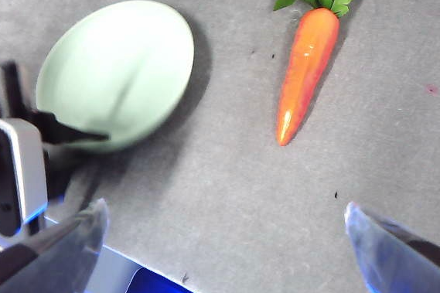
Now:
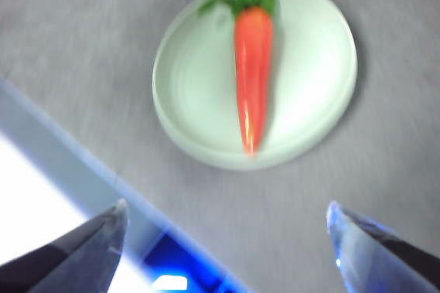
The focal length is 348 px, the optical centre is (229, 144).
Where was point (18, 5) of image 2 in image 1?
out of view
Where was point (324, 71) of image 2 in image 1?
[177, 68]
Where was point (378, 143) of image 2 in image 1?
[227, 111]
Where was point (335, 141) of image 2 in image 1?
[197, 120]
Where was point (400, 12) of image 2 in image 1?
[225, 10]
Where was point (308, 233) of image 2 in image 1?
[188, 198]
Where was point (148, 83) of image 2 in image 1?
hidden
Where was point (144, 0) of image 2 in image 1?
[29, 53]
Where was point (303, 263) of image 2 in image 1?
[188, 222]
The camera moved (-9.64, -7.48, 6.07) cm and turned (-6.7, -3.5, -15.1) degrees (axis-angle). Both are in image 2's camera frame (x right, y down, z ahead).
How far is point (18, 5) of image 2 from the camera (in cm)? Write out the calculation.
Same point in image 1: out of view, so can't triangulate
Estimated depth ~ 47.3 cm
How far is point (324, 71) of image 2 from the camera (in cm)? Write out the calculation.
Same point in image 1: (177, 68)
Lens distortion: small
Corrected for the turn = (177, 68) rotated by (6.7, 3.5, 15.1) degrees = (225, 16)
Parallax in x = 225 - 324 = -99 px
Pixels from centre = 225 - 229 = -4 px
Depth = (focal length * move right - pixels from centre * move ahead) / parallax = (348 * (-9.64) - (-4) * 6.07) / (-99) = (-3354.72 - (-24.28)) / (-99) = -3330.44 / (-99) = 33.6 cm
